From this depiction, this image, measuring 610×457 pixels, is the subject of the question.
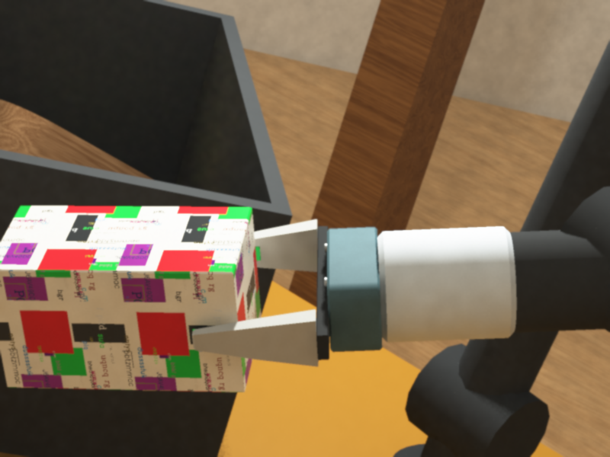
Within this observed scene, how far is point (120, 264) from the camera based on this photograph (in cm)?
76.8

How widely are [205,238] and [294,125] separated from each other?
3.201 m

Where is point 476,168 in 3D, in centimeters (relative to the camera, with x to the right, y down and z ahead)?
(46.2, -16.1, 406.9)

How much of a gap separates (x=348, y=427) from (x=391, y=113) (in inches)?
62.95

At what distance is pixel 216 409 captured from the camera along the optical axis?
105.5 centimetres

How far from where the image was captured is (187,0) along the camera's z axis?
14.222 feet

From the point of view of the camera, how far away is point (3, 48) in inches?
51.85

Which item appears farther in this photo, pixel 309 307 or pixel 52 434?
pixel 309 307

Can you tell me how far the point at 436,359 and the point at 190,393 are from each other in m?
0.180

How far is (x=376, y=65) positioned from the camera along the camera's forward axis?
2.755 m

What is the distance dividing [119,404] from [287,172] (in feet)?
8.673

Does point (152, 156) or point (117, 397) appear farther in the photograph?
point (152, 156)

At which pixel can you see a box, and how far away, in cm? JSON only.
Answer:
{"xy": [125, 296], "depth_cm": 77.0}

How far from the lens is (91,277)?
2.515 feet

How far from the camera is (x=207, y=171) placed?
4.120 ft

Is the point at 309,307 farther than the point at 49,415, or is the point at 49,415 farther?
the point at 309,307

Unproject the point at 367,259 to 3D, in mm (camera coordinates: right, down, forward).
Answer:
(33, 16, 791)

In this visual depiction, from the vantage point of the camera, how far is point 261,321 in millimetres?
766
